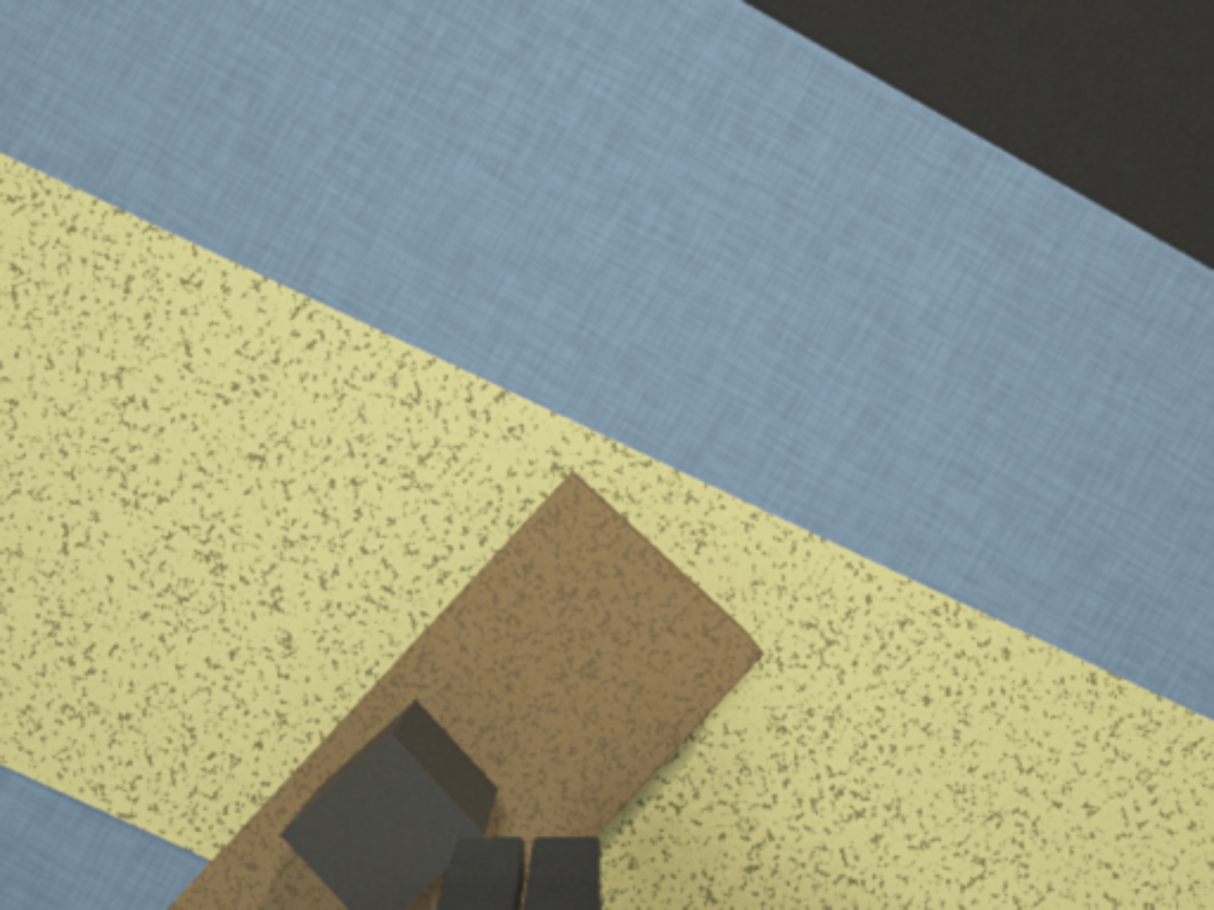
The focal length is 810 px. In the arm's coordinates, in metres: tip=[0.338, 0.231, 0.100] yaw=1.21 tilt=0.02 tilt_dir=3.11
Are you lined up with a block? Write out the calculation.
Block: at (392, 814)
Going straight down, the gripper lands at: (566, 635)
Offset right in the picture ≈ -0.049 m
Offset up in the picture ≈ -0.044 m
Picture right, in the arm's axes = (cos(yaw), sin(yaw)) = (cos(1.21), sin(1.21)) = (0.353, 0.936)
Picture up, in the arm's axes = (-sin(yaw), cos(yaw)) = (-0.936, 0.353)
Move = offset right · picture right + offset up · picture up = -0.049 · (0.353, 0.936) + (-0.044) · (-0.936, 0.353) = (0.024, -0.061) m
Goal = tip + move = (0.338, 0.231) + (0.024, -0.061) = (0.362, 0.170) m
Distance to move = √(0.024² + (-0.061)²) = 0.066 m
Lined up (within 0.02 m)? 0.066 ≥ 0.02, so no
